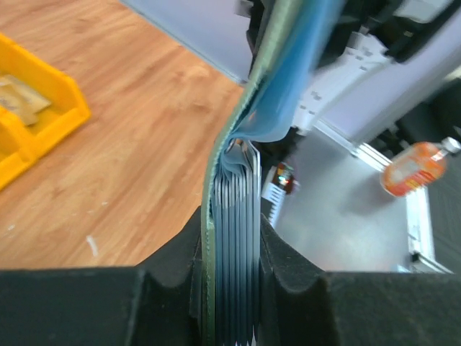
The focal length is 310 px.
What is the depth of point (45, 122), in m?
0.513
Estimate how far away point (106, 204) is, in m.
0.496
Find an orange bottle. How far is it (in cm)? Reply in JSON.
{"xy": [416, 167], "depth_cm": 79.2}
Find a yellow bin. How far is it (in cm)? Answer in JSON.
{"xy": [11, 144], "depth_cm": 43.3}
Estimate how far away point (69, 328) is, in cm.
3.0
